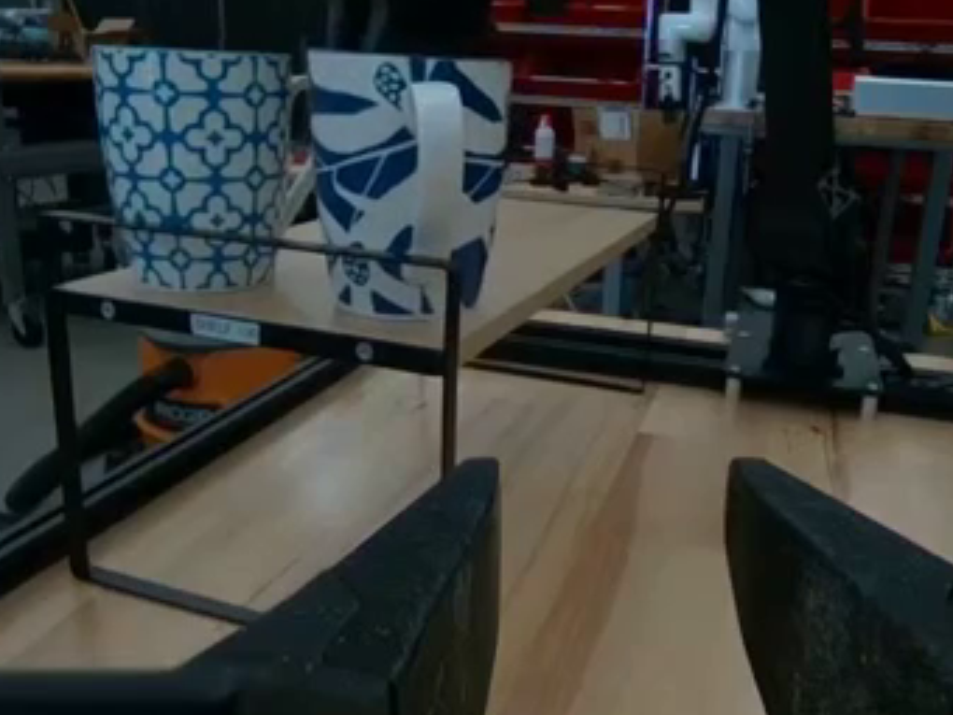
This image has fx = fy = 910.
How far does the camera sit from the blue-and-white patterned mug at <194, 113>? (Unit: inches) 15.1 in
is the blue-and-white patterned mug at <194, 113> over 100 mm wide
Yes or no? no
